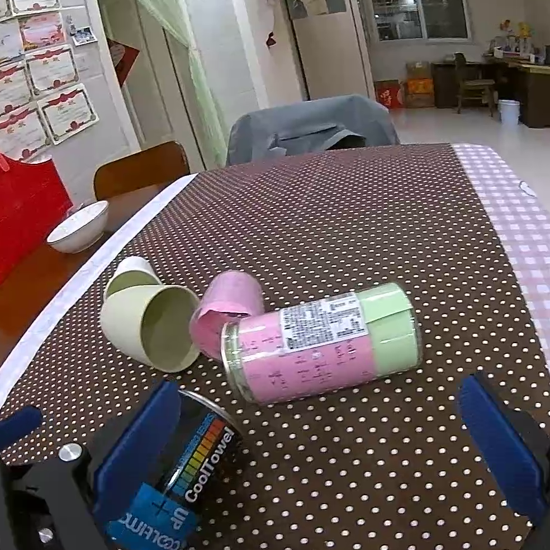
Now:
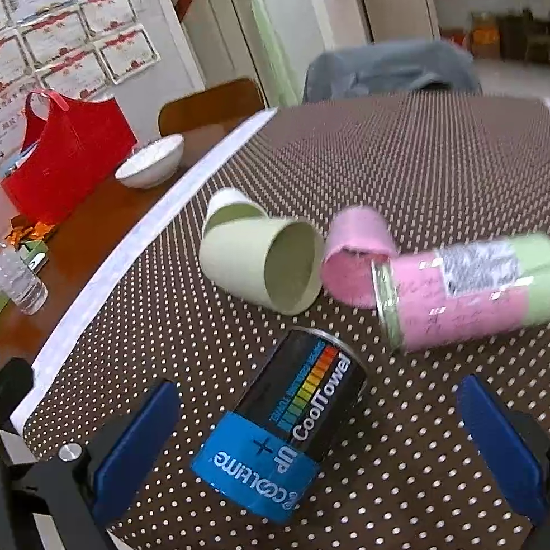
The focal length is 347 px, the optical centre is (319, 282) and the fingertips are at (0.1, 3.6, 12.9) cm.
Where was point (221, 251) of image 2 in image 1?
[111, 317]
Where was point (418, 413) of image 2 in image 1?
[278, 462]
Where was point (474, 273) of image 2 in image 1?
[314, 328]
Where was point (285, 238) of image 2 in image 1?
[163, 303]
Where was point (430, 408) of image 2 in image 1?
[289, 457]
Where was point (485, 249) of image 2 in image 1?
[328, 304]
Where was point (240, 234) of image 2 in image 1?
[125, 301]
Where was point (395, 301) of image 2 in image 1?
[241, 359]
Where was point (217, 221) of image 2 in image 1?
[115, 288]
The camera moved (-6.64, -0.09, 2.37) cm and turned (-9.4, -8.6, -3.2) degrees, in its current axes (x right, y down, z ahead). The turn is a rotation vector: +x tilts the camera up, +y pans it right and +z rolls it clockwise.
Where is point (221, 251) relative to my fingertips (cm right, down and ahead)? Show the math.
Same point in image 1: (111, 317)
Lens distortion: too large to triangulate
Estimated depth ≈ 28.7 cm
Right of the camera ≈ -8.4 cm
Down from the camera ≈ -2.7 cm
Offset = (right, down, depth) − fingertips = (-8.4, -2.7, 28.7) − (0.1, 3.6, 12.9) = (-8.5, -6.3, 15.8) cm
Is that point where the fingertips would close? no
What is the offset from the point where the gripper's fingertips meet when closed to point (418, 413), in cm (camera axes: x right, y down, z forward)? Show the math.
Same point in image 1: (278, 462)
Lens distortion: too large to triangulate
Estimated depth ≈ 21.2 cm
Right of the camera ≈ 6.6 cm
Down from the camera ≈ 8.7 cm
Offset = (right, down, depth) − fingertips = (6.6, 8.7, 21.2) − (0.1, 3.6, 12.9) = (6.5, 5.1, 8.3) cm
Is that point where the fingertips would close? no
